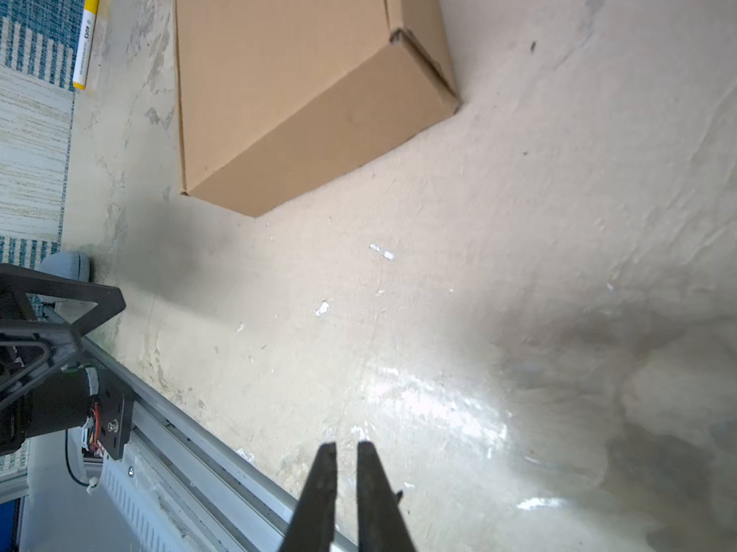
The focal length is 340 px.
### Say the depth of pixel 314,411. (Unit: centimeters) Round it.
20 centimeters.

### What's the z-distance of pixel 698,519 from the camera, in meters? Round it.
0.11 meters.

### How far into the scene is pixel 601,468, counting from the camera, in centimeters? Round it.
12 centimeters.

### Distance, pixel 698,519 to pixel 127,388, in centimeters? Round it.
43 centimeters.

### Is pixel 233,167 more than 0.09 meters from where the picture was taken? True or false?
True.

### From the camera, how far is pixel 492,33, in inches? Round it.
6 inches.

